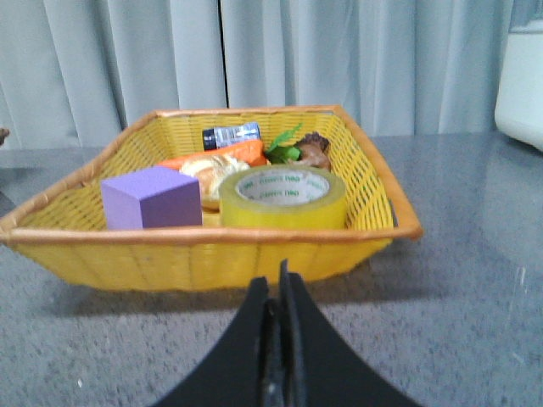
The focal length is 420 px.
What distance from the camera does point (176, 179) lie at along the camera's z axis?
1.186 feet

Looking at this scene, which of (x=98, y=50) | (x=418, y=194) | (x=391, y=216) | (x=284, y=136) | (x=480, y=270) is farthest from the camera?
(x=98, y=50)

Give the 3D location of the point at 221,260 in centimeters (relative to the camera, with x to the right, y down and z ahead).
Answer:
(-3.2, 4.6, 28.8)

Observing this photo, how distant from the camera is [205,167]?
1.487 ft

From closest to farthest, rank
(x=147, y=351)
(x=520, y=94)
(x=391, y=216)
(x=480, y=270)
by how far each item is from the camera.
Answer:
(x=147, y=351) < (x=391, y=216) < (x=480, y=270) < (x=520, y=94)

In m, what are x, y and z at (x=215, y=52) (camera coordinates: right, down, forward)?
(-0.091, -0.243, 0.719)

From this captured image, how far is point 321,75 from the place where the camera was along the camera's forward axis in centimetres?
72.6

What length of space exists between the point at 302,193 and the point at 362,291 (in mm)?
122

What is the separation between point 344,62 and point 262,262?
0.530m

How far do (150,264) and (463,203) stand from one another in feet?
1.117

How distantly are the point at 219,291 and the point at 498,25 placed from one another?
65.9 centimetres

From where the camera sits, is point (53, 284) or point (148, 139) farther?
point (148, 139)

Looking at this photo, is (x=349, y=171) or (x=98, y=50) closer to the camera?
(x=349, y=171)

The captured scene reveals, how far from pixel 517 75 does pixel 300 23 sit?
1.099 feet

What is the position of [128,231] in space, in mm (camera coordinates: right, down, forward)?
(-91, 24, 271)

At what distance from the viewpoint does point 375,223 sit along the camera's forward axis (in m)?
0.325

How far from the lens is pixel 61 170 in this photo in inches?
25.53

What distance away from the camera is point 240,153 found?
20.88 inches

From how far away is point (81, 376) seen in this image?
24.5 centimetres

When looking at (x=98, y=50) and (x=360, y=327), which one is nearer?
(x=360, y=327)

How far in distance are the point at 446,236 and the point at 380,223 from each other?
0.108 m

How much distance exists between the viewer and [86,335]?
28.1cm

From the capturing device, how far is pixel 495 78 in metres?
0.722
